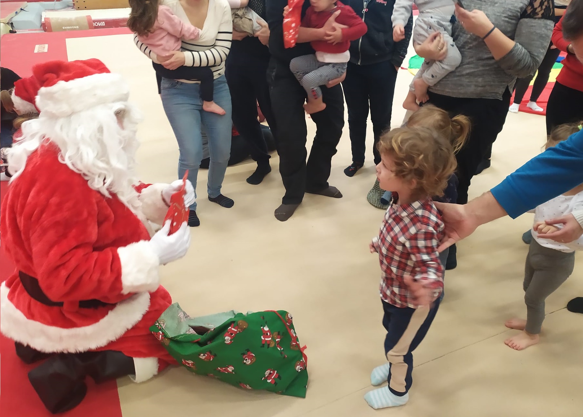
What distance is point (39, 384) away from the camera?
1.47m

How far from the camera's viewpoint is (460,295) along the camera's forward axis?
203 centimetres

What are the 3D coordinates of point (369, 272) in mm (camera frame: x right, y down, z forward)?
(413, 339, 2178)

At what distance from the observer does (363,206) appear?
271 cm

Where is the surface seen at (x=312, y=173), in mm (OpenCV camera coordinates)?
(143, -234, 2773)

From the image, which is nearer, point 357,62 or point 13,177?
point 13,177

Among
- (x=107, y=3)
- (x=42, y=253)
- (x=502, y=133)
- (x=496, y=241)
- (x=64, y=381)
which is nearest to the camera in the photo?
(x=42, y=253)

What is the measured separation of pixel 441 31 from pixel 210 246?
1617 mm

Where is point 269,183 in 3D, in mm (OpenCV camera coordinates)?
(-160, -184, 2984)

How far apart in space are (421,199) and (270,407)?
963 mm

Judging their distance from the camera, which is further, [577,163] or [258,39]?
[258,39]

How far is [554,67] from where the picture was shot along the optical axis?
5.13 meters

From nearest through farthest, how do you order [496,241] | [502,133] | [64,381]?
1. [64,381]
2. [496,241]
3. [502,133]

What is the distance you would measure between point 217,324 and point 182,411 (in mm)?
333

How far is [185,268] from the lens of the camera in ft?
7.23

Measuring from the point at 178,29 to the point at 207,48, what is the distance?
0.59 ft

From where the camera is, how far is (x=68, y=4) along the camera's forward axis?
755 cm

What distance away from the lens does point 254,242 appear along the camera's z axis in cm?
240

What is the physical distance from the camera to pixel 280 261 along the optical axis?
7.40 feet

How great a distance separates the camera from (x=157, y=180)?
3004mm

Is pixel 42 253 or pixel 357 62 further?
pixel 357 62

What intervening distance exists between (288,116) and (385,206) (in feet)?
2.84

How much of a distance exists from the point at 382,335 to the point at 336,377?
305 millimetres
